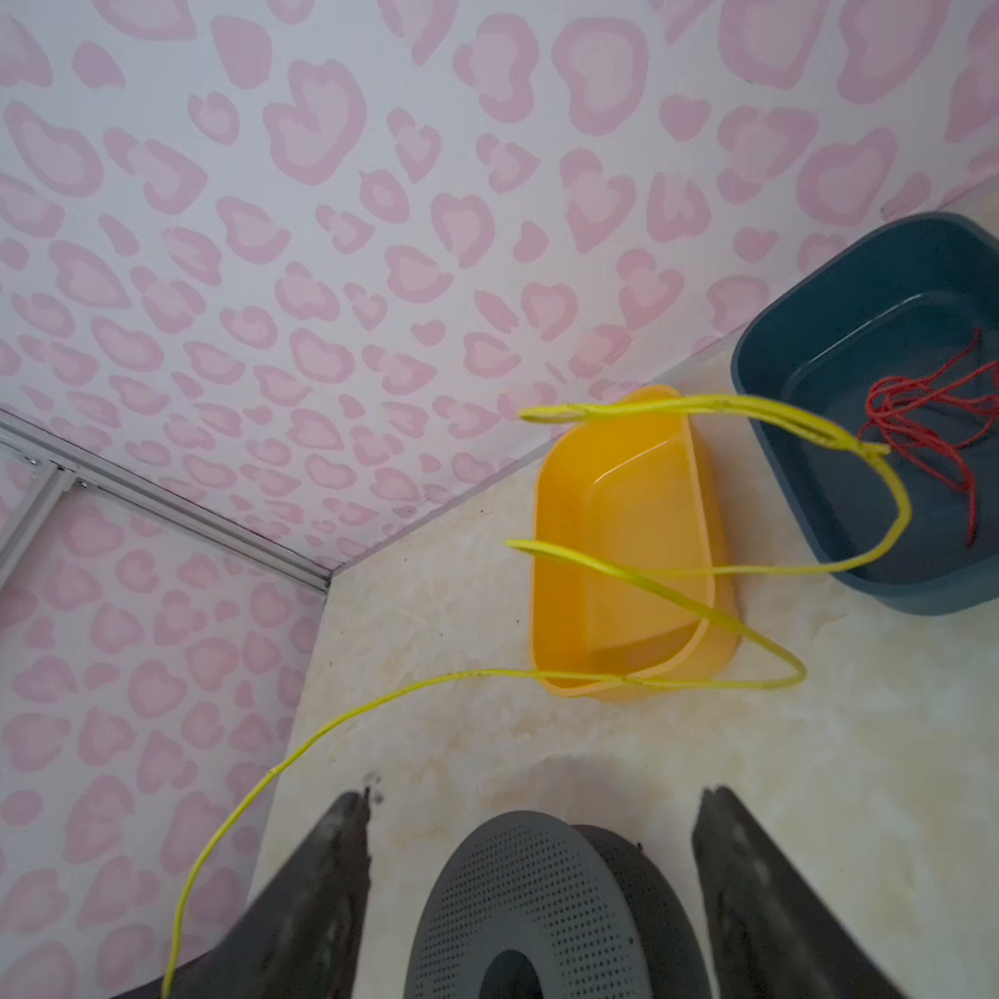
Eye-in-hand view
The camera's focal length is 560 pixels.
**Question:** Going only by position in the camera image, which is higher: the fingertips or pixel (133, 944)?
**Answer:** the fingertips

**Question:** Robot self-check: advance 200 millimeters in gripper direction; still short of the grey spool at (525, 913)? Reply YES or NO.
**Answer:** NO

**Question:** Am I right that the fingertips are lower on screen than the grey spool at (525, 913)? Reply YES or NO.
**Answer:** NO

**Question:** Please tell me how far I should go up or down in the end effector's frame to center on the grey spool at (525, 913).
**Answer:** down 284 millimeters

